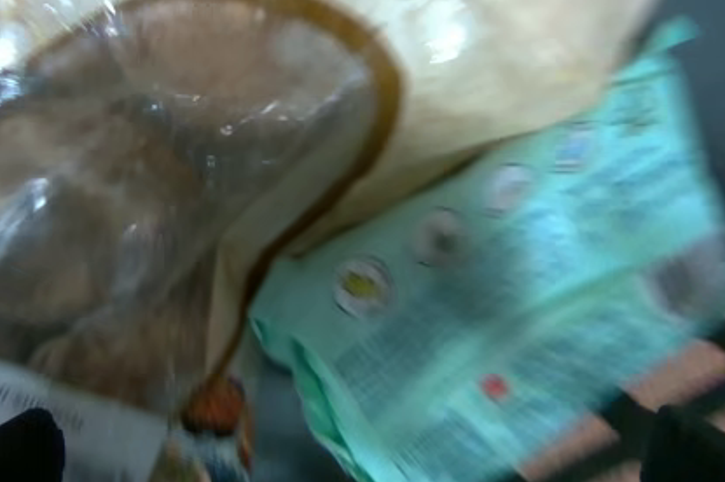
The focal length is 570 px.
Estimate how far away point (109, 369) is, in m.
0.116
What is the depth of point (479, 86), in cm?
11.4
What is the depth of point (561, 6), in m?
0.111
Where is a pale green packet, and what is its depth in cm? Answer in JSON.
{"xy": [465, 322], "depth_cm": 13.0}
